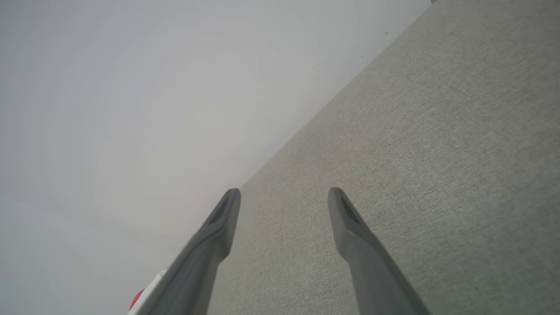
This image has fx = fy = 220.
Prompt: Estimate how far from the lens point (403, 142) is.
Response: ~20.3 centimetres

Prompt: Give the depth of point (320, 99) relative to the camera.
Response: ~57.2 centimetres

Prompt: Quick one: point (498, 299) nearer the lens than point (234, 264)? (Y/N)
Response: Y

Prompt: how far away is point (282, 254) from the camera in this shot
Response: ~25.1 centimetres

